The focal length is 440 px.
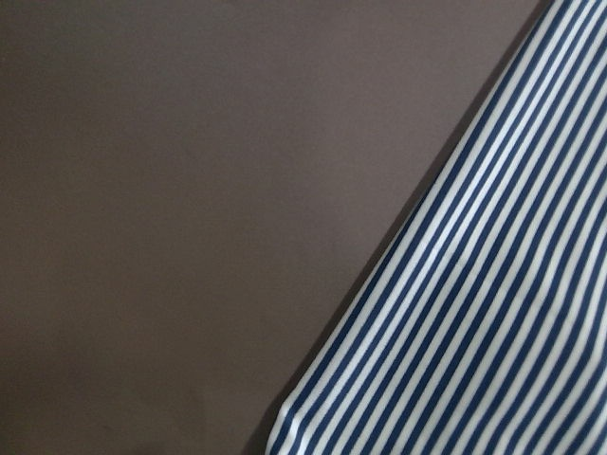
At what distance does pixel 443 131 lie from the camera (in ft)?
0.580

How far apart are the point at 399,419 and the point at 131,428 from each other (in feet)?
0.332

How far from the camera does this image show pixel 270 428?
166 mm

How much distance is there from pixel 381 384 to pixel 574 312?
79 millimetres

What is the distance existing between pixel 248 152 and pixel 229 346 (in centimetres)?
7.6

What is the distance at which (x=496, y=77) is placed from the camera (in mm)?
179

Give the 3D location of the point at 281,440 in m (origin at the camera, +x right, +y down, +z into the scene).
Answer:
(-0.009, 0.079, 0.166)

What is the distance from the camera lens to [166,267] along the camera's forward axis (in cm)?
17.1

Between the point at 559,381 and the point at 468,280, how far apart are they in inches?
2.02

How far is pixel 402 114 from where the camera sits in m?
0.177

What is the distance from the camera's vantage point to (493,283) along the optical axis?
171mm

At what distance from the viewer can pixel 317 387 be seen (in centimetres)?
16.7

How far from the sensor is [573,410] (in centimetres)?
16.6

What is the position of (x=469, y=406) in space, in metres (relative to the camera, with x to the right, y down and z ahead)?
(0.062, 0.067, 0.167)

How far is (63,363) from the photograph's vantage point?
6.60 inches

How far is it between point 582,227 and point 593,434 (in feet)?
0.258

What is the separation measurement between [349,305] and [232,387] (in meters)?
0.054

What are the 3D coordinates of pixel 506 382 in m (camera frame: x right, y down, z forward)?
(0.077, 0.058, 0.167)
